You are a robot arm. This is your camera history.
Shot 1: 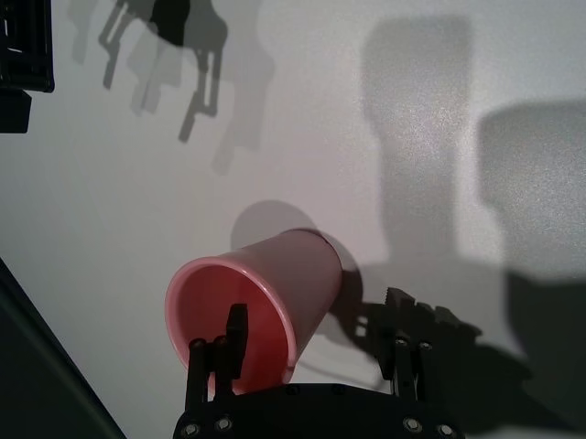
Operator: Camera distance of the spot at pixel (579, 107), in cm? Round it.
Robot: About 15 centimetres.
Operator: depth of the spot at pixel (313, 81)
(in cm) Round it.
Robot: About 20 centimetres.
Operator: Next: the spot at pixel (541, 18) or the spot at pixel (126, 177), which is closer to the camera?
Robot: The spot at pixel (541, 18).
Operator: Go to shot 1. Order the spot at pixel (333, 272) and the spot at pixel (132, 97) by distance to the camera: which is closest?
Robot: The spot at pixel (333, 272).
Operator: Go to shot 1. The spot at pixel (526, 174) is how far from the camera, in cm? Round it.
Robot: About 16 centimetres.
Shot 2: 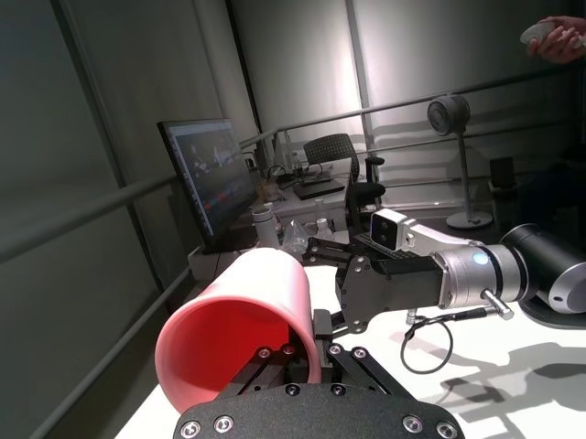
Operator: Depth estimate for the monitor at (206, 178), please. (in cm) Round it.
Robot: About 116 centimetres.
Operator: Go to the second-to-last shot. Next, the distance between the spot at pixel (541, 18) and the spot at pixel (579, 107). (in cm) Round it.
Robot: About 4 centimetres.
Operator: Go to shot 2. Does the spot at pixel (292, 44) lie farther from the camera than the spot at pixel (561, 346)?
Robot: Yes.
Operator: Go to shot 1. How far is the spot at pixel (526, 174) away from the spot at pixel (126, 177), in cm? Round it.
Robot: About 27 centimetres.
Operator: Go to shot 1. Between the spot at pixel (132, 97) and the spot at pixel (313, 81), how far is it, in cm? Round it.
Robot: About 14 centimetres.
